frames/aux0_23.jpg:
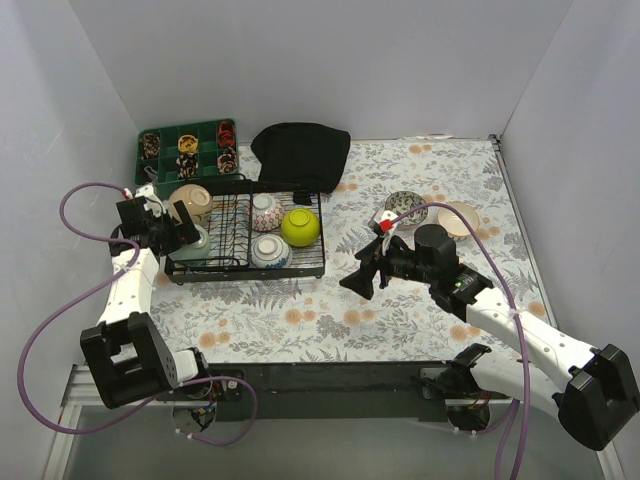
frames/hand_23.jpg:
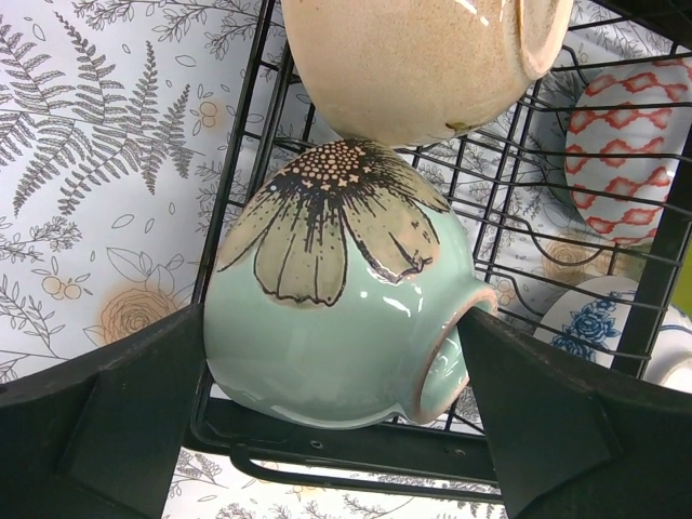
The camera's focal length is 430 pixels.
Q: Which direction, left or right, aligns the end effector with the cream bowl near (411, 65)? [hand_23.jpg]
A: Right!
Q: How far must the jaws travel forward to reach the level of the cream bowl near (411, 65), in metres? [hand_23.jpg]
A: 0.045 m.
